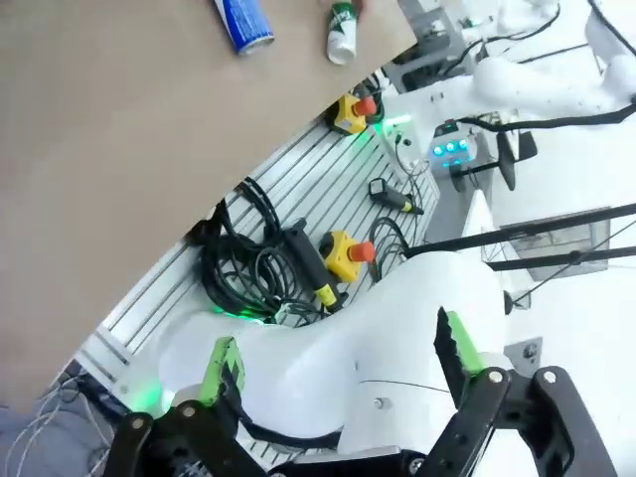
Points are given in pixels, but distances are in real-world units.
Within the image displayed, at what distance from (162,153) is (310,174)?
40.6 cm

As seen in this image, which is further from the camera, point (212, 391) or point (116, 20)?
point (116, 20)

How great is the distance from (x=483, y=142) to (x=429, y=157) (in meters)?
0.62

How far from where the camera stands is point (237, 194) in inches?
22.95

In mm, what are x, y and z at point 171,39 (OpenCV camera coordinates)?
(-173, -242, 351)

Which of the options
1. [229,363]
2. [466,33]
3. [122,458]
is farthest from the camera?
[466,33]

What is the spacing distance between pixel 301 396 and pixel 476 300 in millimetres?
165

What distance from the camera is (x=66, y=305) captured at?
0.25m

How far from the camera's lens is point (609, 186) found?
9.426 feet

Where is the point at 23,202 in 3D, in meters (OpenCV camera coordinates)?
(-0.251, -0.036, 0.231)

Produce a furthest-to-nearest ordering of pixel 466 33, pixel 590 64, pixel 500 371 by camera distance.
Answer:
pixel 590 64 → pixel 466 33 → pixel 500 371

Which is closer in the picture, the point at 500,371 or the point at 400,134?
the point at 500,371

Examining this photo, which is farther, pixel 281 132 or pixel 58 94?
pixel 281 132

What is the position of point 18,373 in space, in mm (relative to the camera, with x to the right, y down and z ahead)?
(-245, 105, 206)

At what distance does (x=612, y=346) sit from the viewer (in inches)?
73.21

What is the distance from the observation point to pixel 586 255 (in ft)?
2.39

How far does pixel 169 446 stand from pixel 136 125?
0.33m

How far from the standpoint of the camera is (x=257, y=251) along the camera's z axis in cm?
55.9

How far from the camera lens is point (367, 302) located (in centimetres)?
29.7

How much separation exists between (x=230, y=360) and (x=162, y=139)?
293 mm

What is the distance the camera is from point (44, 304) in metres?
0.24

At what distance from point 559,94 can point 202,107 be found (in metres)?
0.74

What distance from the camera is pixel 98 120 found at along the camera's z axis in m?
0.29
